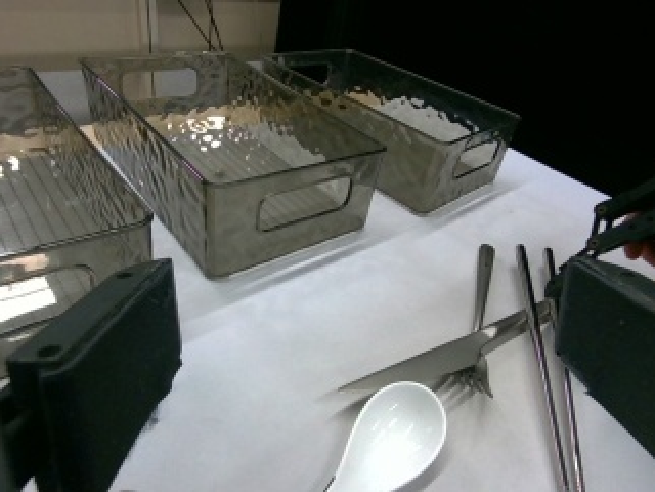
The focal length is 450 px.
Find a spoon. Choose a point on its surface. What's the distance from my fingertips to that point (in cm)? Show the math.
Where the fingertips would meet: pixel (371, 275), depth ≈ 11.4 cm
Spoon: pixel (402, 425), depth ≈ 24.2 cm
Ahead = object depth - fingertip depth = 24.2 - 11.4 = 12.8 cm
Right of the fingertips ≈ 2.8 cm
Down from the fingertips ≈ 9.0 cm
Straight-line distance = sqrt(ahead^2 + right^2 + down^2) = sqrt(12.8^2 + 2.8^2 + 9.0^2) = 15.9 cm
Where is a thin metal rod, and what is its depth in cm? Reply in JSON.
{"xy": [531, 310], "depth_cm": 33.6}
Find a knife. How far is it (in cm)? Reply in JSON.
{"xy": [455, 355], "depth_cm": 28.6}
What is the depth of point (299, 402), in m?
0.245
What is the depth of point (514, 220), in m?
0.450
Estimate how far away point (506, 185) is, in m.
0.515
